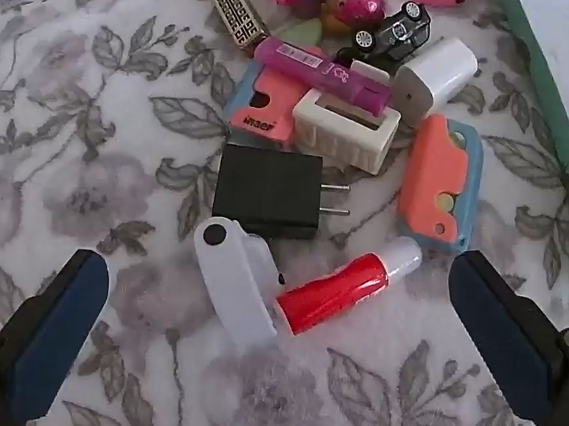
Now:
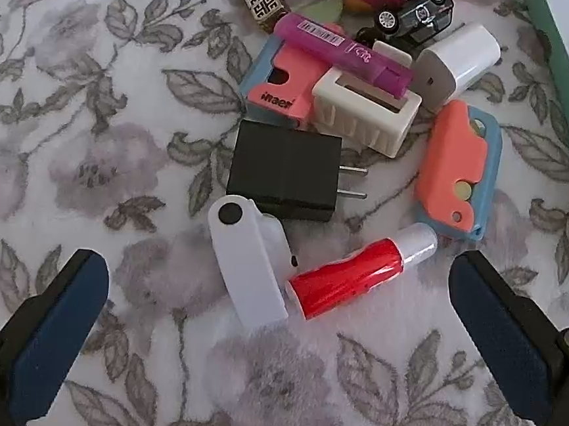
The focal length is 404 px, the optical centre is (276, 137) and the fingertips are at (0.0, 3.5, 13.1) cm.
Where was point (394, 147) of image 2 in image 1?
[375, 164]
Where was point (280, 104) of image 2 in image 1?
[263, 127]
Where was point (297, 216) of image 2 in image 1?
[284, 235]
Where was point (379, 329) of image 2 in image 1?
[369, 342]
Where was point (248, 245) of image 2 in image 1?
[233, 265]
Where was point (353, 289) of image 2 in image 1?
[340, 303]
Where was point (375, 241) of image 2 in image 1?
[360, 256]
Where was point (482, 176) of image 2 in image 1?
[464, 187]
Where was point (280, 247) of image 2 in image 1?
[267, 266]
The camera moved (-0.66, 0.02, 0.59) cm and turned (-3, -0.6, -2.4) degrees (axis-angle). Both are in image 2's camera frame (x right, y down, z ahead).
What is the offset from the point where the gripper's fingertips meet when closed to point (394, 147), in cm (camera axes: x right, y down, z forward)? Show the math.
In image 1: (375, 164)
Lens distortion: too large to triangulate
Depth ≈ 19.8 cm
Right of the camera ≈ 6.0 cm
Down from the camera ≈ 0.5 cm
Offset = (right, down, depth) - fingertips = (6.0, 0.5, 19.8) - (0.0, 3.5, 13.1) = (6.0, -3.0, 6.7) cm
Would the fingertips close on that exact spot? no
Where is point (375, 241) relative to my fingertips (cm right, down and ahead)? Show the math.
In image 1: (360, 256)
Lens distortion: too large to triangulate
Depth ≈ 18.2 cm
Right of the camera ≈ 4.7 cm
Down from the camera ≈ 4.9 cm
Offset = (right, down, depth) - fingertips = (4.7, 4.9, 18.2) - (0.0, 3.5, 13.1) = (4.7, 1.4, 5.1) cm
Would the fingertips close on that exact spot? no
